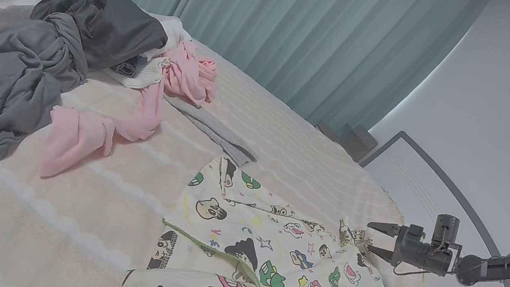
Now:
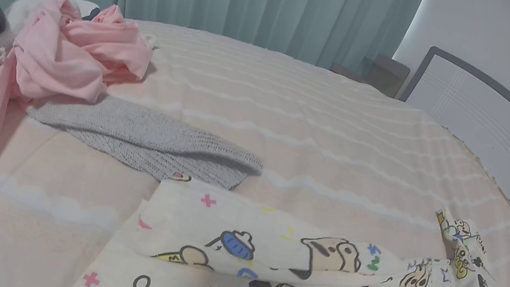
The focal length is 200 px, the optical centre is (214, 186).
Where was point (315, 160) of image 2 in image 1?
[278, 167]
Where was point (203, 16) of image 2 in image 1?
[236, 51]
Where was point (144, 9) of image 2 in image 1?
[195, 25]
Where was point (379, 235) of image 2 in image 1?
[297, 204]
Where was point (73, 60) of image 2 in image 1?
[199, 87]
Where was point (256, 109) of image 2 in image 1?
[258, 137]
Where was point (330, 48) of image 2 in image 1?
[322, 108]
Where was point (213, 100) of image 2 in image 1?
[240, 126]
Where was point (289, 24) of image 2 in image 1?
[298, 81]
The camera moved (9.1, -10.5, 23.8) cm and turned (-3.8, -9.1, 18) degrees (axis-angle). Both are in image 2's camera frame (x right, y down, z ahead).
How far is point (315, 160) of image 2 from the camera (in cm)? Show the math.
In image 1: (278, 167)
Lens distortion: too large to triangulate
Estimated depth ≈ 20.7 cm
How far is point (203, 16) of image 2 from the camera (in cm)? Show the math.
In image 1: (236, 51)
Lens distortion: too large to triangulate
Estimated depth ≈ 89.9 cm
